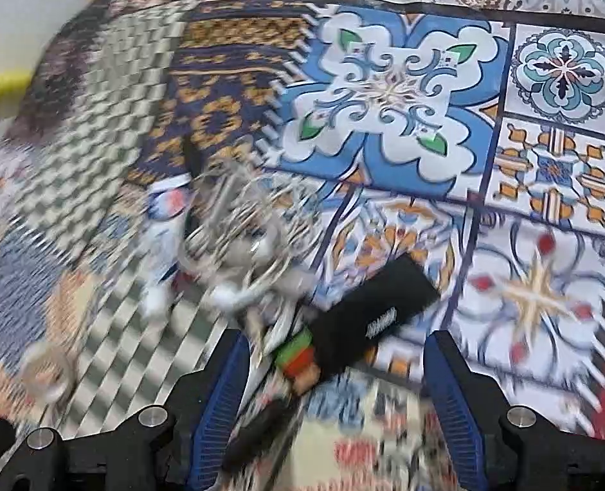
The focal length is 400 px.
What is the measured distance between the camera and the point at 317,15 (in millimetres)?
243

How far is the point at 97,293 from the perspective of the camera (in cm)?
24.3

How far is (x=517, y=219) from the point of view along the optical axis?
0.516 ft

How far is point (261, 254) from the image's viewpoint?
173 millimetres

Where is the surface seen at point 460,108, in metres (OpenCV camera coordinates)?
(0.085, -0.076, 0.196)

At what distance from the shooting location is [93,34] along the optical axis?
1.354 ft

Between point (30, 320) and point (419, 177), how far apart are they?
308 millimetres

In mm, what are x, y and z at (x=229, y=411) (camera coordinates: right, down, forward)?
(-19, 43, 95)

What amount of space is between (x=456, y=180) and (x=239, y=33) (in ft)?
0.663

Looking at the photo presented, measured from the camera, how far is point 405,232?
0.178 metres

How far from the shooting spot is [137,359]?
0.204 meters

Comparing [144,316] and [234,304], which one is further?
[144,316]

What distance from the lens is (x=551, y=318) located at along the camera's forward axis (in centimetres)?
13.6

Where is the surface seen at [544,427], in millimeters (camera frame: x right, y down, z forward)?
(50, 39, 66)

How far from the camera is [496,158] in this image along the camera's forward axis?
6.88 inches

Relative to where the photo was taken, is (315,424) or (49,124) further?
(49,124)

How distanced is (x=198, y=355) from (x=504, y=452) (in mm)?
158

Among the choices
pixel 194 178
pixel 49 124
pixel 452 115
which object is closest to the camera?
pixel 452 115

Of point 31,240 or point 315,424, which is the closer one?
point 315,424

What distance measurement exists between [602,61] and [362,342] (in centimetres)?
19.7

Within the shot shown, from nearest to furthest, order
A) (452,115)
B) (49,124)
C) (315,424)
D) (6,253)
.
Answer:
(315,424), (452,115), (6,253), (49,124)

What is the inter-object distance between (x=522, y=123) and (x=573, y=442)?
0.168 metres

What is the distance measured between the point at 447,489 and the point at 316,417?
6.3 centimetres
